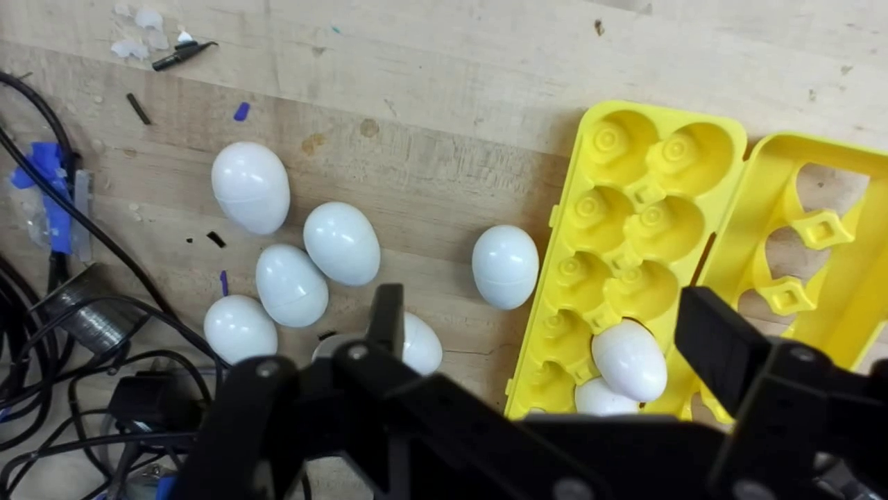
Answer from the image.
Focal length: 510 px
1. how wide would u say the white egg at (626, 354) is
Looks like 4.3 cm.
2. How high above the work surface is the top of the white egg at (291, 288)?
Its top is 4.3 cm up.
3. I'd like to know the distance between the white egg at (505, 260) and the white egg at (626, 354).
I get 10.9 cm.
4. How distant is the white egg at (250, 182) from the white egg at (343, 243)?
I'd say 6.7 cm.
